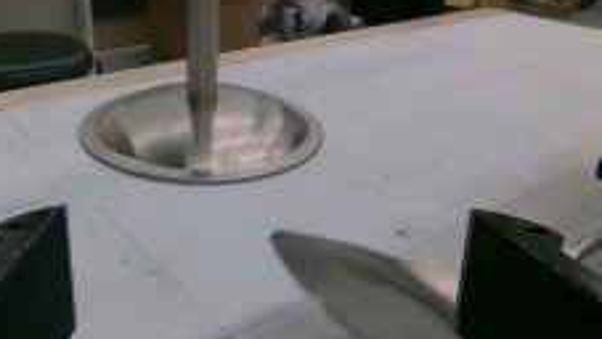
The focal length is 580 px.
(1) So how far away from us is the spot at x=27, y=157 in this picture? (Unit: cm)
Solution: 30.2 centimeters
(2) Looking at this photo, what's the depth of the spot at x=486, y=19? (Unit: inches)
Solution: 27.7 inches
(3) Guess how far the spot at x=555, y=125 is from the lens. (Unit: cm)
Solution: 41.5 centimeters
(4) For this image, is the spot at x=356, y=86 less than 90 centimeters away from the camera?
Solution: Yes
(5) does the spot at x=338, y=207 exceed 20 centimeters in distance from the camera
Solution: Yes
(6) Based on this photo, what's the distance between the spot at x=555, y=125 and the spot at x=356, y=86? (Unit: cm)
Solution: 13.7 centimeters
